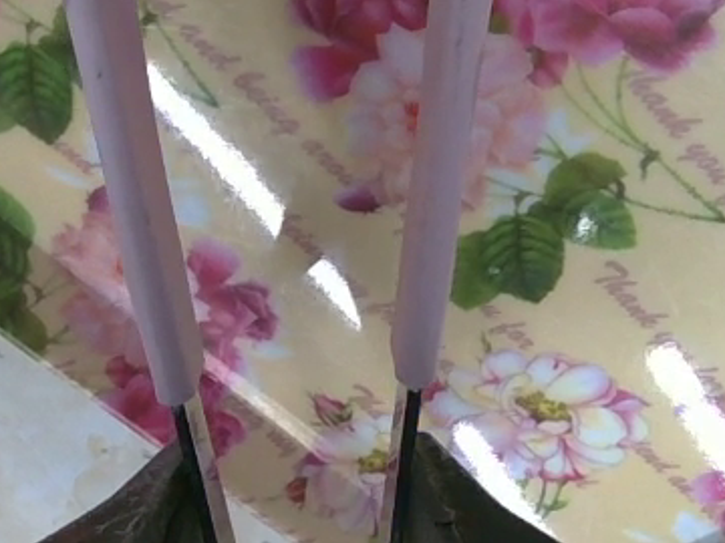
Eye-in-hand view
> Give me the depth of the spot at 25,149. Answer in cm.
15.5
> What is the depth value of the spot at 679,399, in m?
0.162
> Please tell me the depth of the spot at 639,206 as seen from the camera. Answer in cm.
14.1
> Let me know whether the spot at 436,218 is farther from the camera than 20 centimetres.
No
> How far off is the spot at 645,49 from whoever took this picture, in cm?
12.8
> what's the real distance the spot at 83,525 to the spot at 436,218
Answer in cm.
6.1
